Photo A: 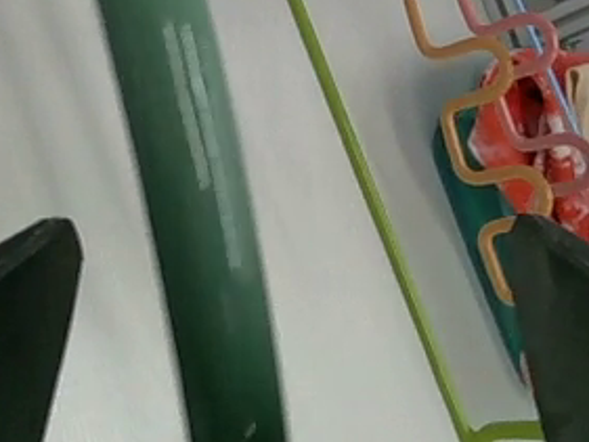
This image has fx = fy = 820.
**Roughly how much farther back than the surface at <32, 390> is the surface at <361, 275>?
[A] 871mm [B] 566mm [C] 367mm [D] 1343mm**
B

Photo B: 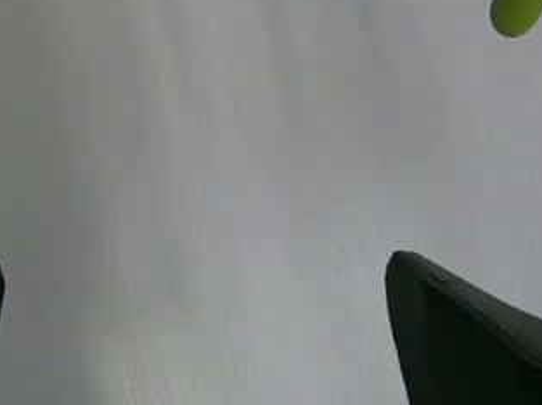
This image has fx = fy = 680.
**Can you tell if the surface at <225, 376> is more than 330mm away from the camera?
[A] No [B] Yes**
B

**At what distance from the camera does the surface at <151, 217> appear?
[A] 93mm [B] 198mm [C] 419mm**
C

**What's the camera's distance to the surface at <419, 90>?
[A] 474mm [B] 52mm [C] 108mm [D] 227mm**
A

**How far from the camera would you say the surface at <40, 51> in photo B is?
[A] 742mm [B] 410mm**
B

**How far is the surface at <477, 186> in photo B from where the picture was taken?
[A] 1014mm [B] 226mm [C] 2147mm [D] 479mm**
D

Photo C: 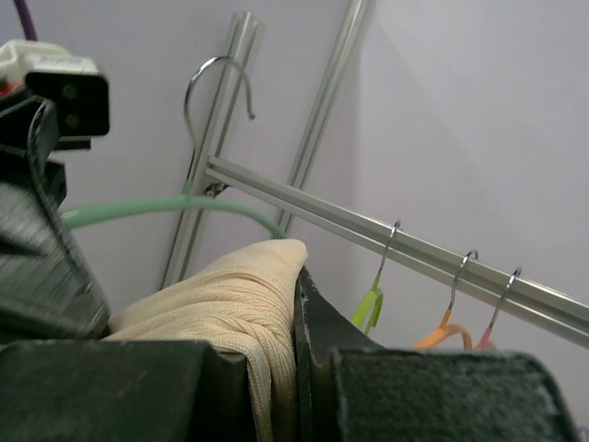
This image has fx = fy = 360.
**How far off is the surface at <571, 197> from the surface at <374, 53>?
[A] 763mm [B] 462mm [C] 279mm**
B

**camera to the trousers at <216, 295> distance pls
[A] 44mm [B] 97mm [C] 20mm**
B

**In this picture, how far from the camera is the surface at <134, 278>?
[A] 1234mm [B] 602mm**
B

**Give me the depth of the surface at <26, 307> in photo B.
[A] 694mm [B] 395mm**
B

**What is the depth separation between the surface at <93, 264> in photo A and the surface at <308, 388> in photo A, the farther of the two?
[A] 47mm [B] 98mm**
B

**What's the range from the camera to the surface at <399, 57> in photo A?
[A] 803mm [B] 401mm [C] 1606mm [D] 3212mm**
A

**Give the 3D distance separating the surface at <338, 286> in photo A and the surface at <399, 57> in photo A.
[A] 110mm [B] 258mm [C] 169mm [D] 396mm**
B

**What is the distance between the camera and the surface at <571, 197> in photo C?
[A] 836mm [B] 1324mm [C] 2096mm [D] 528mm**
D

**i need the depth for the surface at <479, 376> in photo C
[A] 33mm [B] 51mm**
A

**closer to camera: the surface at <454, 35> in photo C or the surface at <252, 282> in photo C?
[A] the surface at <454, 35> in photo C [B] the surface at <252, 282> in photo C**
B

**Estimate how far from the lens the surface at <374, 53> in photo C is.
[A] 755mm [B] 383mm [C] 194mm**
A

